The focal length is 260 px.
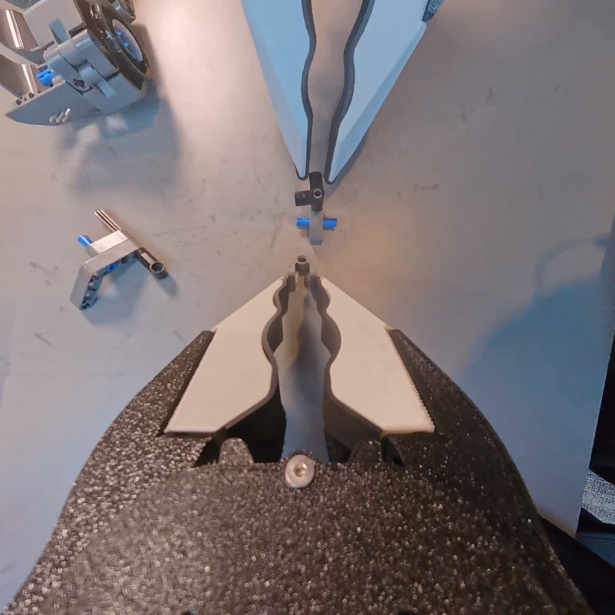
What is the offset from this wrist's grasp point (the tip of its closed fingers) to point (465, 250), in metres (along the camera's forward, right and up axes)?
(0.005, 0.097, 0.021)

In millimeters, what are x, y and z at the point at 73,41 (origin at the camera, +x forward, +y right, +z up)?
(113, -103, 117)

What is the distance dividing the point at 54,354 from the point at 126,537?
16.1 cm

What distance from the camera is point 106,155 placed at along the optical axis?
0.157 m

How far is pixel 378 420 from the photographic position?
0.066 metres

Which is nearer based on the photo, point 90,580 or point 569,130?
point 90,580

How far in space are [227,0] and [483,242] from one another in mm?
219

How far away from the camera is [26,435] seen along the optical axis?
0.491ft

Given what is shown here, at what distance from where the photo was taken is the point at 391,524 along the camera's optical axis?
0.148ft

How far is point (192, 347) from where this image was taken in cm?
8.8

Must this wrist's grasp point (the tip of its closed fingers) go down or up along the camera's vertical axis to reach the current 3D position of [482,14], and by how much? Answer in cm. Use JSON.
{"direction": "up", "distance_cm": 17.0}

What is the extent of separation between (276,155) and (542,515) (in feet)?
0.876

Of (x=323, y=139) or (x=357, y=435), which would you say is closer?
(x=357, y=435)

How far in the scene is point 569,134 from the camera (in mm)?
161

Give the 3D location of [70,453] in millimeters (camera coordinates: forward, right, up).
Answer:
(150, -137, -85)

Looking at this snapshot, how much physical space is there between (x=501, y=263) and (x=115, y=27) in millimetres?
240

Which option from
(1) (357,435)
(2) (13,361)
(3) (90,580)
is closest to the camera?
(3) (90,580)

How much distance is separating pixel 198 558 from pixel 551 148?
0.817 ft

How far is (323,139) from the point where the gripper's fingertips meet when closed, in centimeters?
9.0

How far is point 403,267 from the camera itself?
157mm

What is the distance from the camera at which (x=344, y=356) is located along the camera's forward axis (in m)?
0.085

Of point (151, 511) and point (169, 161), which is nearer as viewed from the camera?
point (151, 511)

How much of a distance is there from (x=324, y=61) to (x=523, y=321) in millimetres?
201

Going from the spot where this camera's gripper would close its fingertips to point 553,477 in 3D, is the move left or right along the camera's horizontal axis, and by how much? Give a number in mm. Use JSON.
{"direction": "right", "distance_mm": 146}

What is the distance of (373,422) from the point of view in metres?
0.065

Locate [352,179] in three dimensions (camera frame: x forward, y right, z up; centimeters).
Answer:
(15.9, 2.8, 7.9)

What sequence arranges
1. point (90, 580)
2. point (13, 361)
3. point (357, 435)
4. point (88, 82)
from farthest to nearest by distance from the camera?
point (13, 361)
point (88, 82)
point (357, 435)
point (90, 580)
